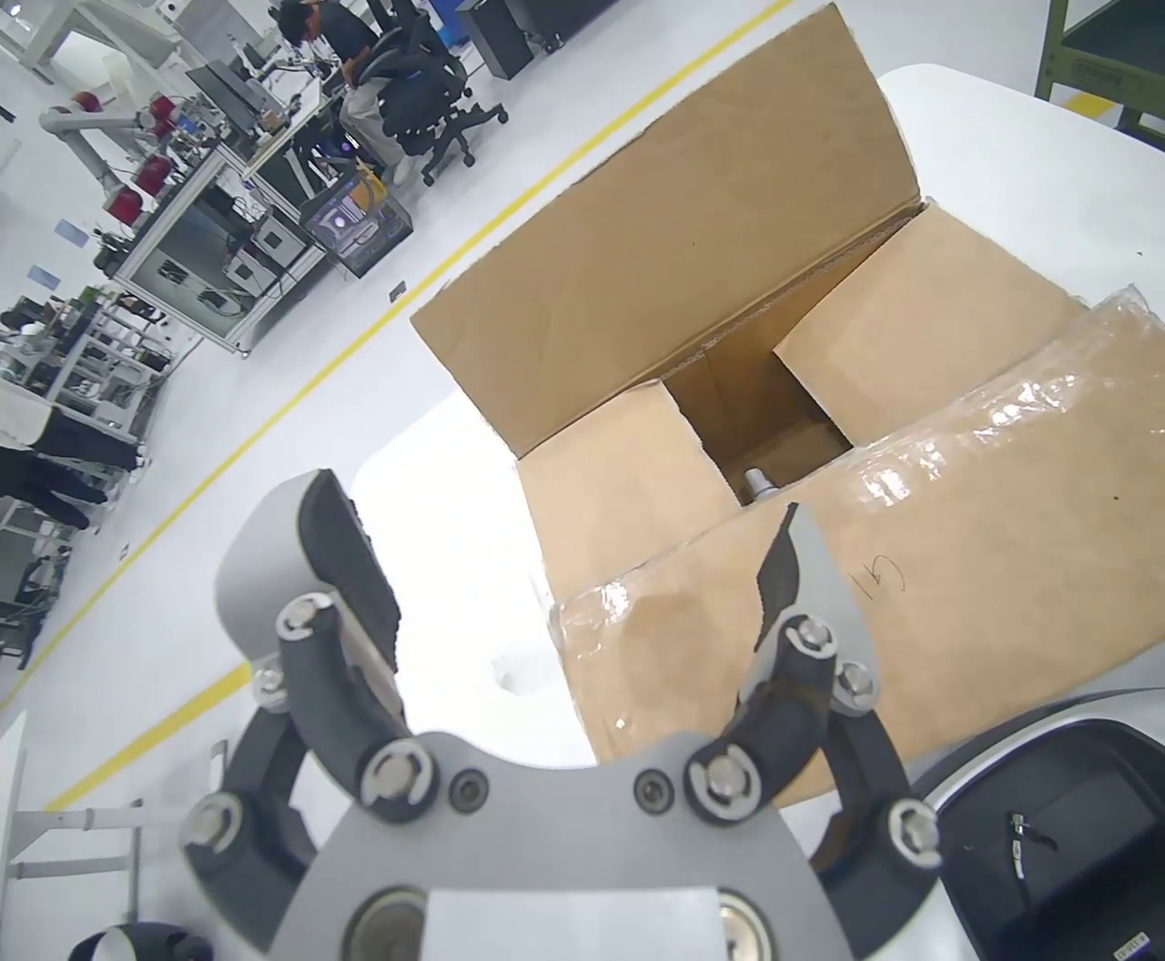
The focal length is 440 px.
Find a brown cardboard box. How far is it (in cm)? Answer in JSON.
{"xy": [997, 539], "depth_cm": 17.0}
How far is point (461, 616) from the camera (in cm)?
49.5
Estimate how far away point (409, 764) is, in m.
0.061
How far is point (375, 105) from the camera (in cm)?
244.5
